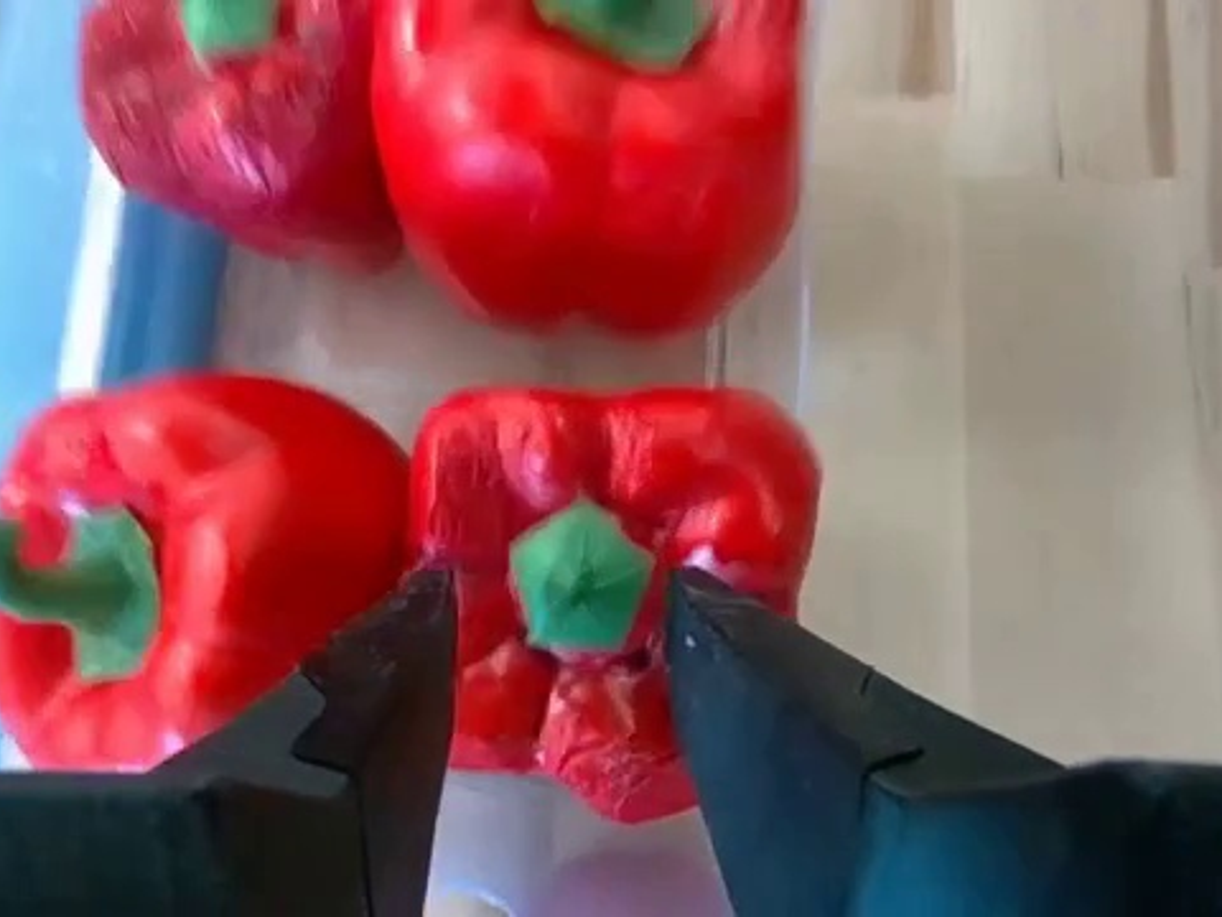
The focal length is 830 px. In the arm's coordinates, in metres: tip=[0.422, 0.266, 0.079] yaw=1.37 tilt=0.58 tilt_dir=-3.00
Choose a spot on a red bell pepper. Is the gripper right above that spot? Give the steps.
Red bell pepper: at (622, 574)
Going straight down, the gripper lands at: (570, 608)
Error right in the image ≈ 0.007 m
Error up in the image ≈ 0.005 m
Image right, in the arm's axes = (cos(yaw), sin(yaw)) = (cos(1.37), sin(1.37)) = (0.199, 0.980)
Image up, in the arm's axes = (-sin(yaw), cos(yaw)) = (-0.980, 0.199)
Move = error right · image right + error up · image up = 0.007 · (0.199, 0.980) + 0.005 · (-0.980, 0.199) = (-0.004, 0.008) m
New position = tip + move = (0.422, 0.266) + (-0.004, 0.008) = (0.418, 0.274) m
Distance to move = √((-0.004)² + 0.008²) = 0.009 m
Lined up (within 0.02 m)? 0.009 < 0.02, so yes
